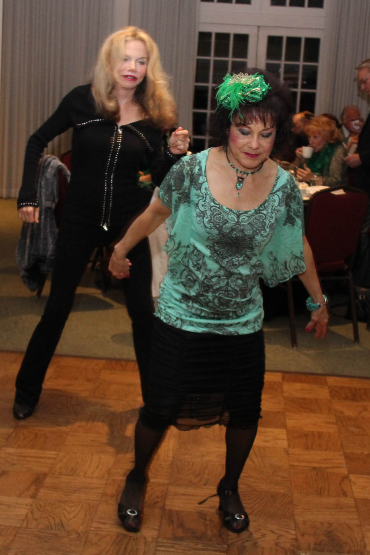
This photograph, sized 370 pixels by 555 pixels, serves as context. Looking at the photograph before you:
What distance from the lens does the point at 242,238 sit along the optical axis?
186cm

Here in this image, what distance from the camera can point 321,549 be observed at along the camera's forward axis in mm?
2125

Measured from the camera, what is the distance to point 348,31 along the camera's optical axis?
913 centimetres

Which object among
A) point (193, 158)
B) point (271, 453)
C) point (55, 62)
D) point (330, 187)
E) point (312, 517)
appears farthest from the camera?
point (55, 62)

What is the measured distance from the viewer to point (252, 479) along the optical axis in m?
2.54

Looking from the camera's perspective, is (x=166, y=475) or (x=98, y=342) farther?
(x=98, y=342)

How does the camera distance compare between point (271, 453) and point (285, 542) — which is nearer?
point (285, 542)

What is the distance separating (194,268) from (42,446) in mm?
1184

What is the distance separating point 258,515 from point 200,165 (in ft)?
3.87

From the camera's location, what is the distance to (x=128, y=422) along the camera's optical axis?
2959 millimetres

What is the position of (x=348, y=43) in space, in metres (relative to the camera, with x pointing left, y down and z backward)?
(-2.16, -3.09, -9.16)

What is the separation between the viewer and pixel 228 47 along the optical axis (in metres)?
9.65

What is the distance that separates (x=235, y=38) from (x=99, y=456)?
8091mm

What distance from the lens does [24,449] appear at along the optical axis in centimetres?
266

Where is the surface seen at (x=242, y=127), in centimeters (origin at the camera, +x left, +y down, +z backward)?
(-15, -40, -187)

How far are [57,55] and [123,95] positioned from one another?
7.56 meters

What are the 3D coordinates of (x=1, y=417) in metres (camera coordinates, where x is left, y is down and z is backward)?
(0.78, 0.59, -2.93)

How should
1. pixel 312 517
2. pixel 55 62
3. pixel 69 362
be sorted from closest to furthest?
pixel 312 517 < pixel 69 362 < pixel 55 62

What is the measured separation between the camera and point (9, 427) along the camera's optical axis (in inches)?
112

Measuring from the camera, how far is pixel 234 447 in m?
2.12

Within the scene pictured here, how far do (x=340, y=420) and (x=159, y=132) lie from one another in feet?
4.90

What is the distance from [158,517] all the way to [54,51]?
28.0 feet

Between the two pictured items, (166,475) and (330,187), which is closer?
(166,475)
